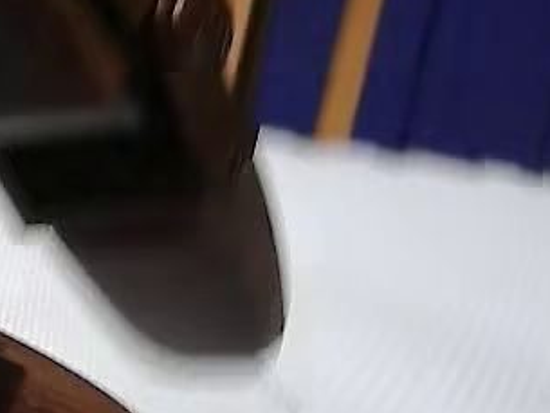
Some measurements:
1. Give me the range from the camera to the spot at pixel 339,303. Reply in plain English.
41.9cm or so.
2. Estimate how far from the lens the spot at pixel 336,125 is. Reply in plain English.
That's 200.6cm.
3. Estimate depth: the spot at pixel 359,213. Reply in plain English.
It's 54.4cm away.
